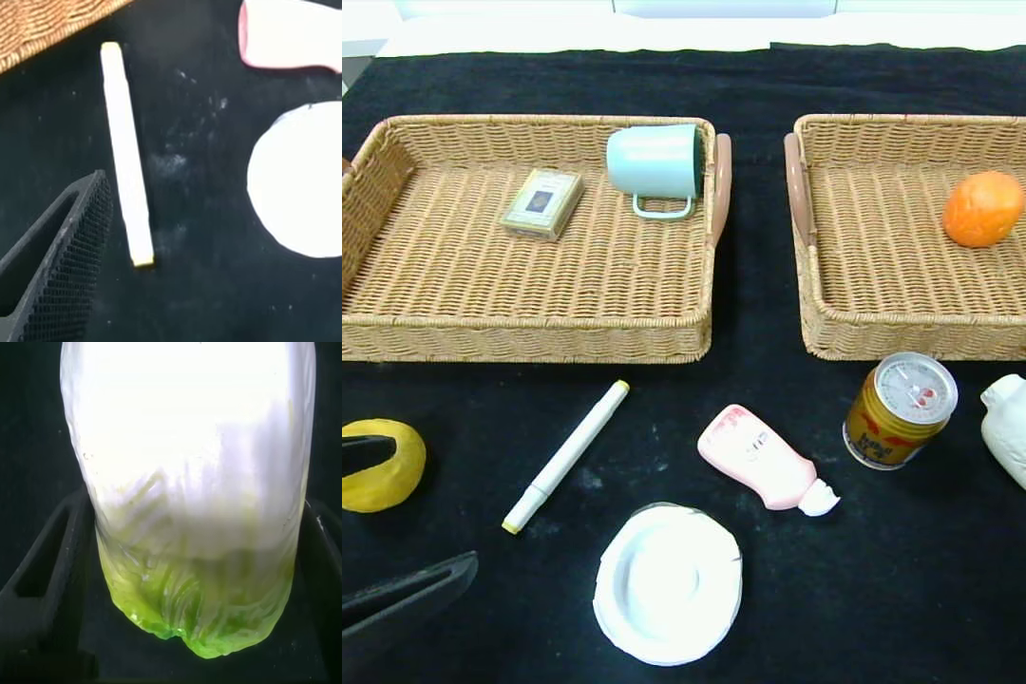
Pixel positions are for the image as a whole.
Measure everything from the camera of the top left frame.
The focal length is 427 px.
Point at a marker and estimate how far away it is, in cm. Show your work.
Location: (125, 149)
Edge pixels: (108, 42), (143, 267)
Apparent size = sqrt((143 - 108)^2 + (267 - 42)^2) = 228 px
Real size: about 15.3 cm
Distance from the camera = focal length * real size / apparent size = 427 * 15.3 / 228 = 28.7 cm
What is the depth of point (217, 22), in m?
0.327
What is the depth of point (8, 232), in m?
0.252
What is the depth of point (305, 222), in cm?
27.2
